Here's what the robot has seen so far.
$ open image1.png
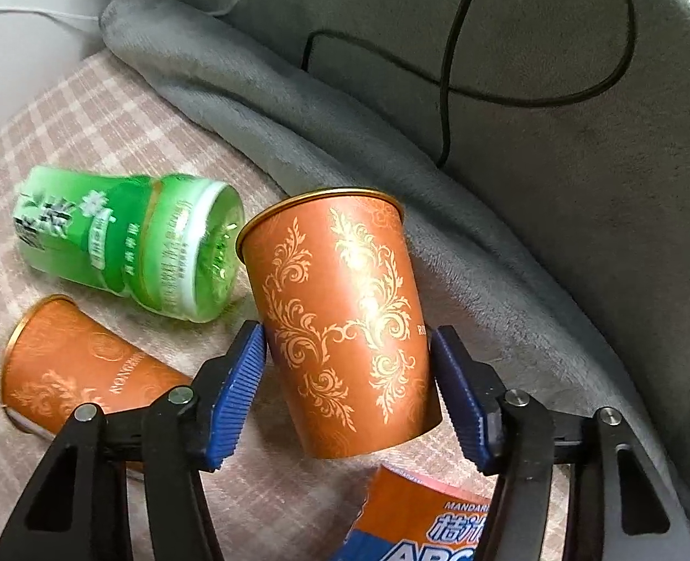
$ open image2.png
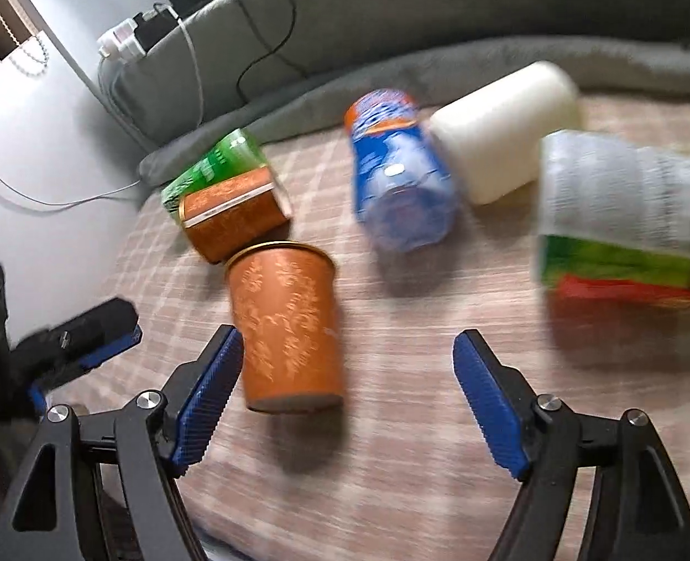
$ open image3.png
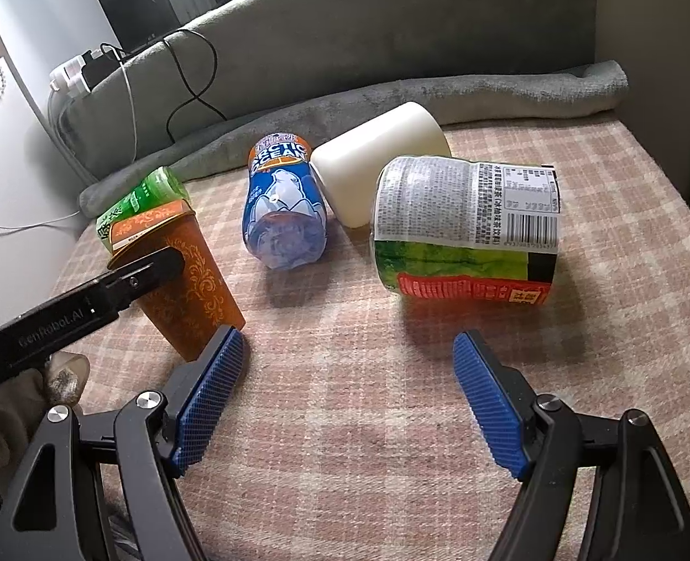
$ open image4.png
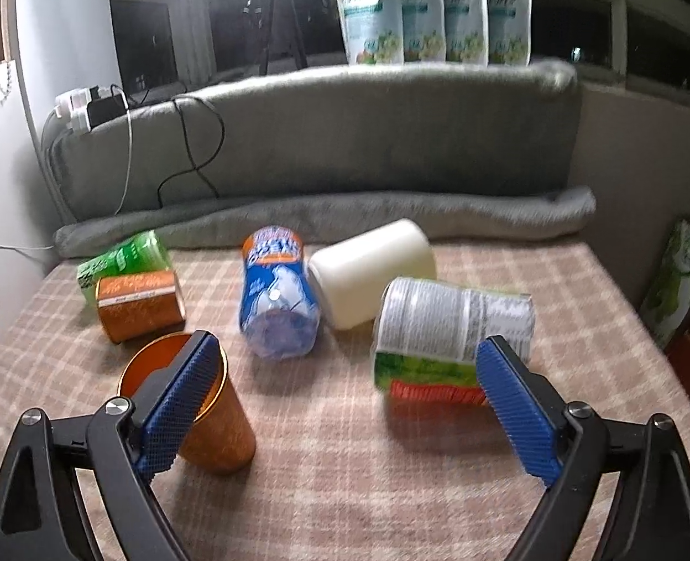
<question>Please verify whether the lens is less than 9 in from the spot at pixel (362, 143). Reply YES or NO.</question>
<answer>NO</answer>
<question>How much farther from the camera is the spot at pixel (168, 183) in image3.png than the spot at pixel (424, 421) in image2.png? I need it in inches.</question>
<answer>6.6</answer>
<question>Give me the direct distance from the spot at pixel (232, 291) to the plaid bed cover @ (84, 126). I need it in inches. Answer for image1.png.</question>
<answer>7.4</answer>
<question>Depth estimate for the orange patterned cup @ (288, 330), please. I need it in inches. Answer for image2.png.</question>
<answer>6.4</answer>
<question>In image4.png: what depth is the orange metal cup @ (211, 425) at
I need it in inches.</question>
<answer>6.4</answer>
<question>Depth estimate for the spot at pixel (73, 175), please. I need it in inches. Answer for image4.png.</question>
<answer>16.6</answer>
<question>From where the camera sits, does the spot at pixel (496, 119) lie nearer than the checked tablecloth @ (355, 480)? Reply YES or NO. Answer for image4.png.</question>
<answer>NO</answer>
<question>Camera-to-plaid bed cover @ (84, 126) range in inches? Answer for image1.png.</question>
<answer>7.3</answer>
